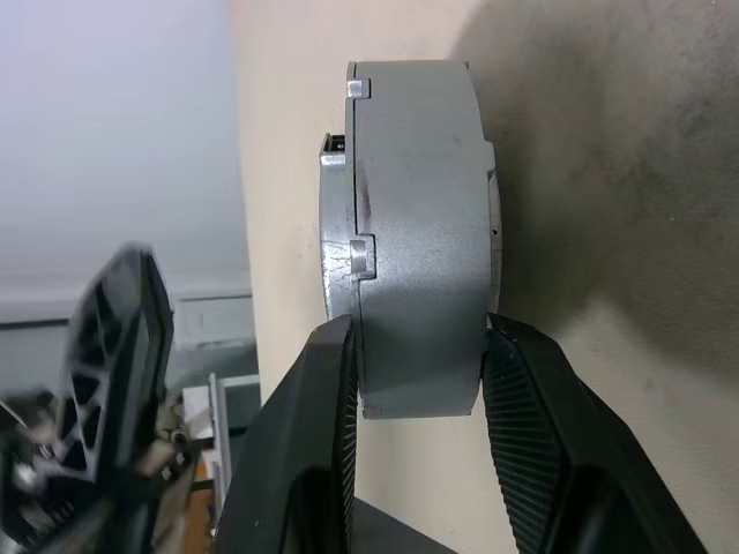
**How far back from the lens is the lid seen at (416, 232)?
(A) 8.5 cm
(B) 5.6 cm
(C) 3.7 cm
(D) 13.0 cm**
A

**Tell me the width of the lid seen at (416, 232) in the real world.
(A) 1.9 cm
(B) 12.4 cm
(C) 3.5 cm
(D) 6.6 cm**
C

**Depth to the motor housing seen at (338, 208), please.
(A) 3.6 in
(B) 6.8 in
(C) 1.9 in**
A

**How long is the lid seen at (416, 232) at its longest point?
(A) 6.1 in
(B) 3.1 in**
B

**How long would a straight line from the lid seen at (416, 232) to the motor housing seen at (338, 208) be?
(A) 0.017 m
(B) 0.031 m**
A

